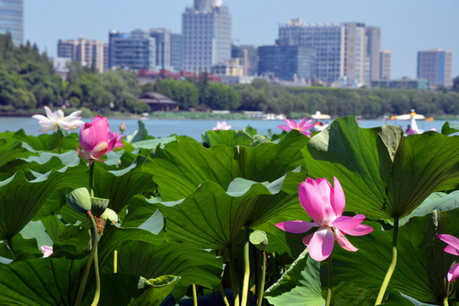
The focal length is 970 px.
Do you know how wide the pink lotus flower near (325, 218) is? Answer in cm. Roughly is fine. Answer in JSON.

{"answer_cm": 17}

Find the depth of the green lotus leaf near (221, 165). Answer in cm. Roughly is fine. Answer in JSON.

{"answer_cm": 257}

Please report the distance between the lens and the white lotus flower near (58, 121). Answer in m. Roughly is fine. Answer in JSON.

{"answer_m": 4.26}

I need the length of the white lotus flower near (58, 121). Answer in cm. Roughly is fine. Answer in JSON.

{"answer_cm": 23}

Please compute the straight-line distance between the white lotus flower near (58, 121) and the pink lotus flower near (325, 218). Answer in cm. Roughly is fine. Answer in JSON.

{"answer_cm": 243}

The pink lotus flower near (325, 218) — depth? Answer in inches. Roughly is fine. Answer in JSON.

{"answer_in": 80}

